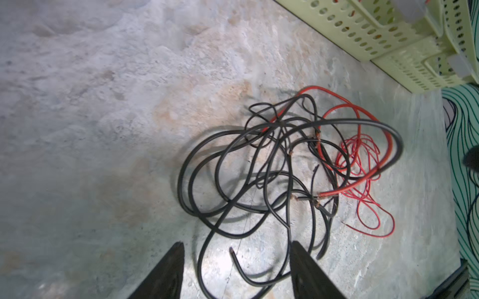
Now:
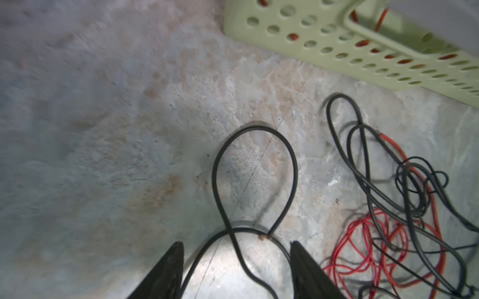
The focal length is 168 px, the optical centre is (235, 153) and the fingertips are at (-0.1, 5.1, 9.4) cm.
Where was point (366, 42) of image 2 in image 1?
[354, 12]
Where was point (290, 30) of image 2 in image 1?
out of view
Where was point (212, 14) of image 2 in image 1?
out of view
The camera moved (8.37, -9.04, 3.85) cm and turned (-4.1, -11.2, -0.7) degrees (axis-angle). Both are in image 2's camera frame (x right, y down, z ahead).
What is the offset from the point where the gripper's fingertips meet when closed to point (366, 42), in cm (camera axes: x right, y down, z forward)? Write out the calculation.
Match in image 1: (354, 12)
Lens distortion: small, but non-square pixels can throw off triangulation
Depth by eye ≈ 11.2 cm
Right of the camera ≈ 8.7 cm
Down from the camera ≈ -6.9 cm
From the fingertips = (right, down, depth) − fingertips = (8.7, -6.9, 11.2) − (-0.1, 5.1, 9.4) = (8.8, -12.0, 1.8) cm
If I closed now, would that point be between the fingertips? no
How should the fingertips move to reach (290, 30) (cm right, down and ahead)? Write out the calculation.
Match in image 1: out of view, so can't triangulate
Depth by eye ≈ 10.7 cm
Right of the camera ≈ 3.5 cm
Down from the camera ≈ -7.4 cm
From the fingertips = (right, down, depth) − fingertips = (3.5, -7.4, 10.7) − (-0.1, 5.1, 9.4) = (3.6, -12.5, 1.3) cm
If I closed now, would that point be between the fingertips? no
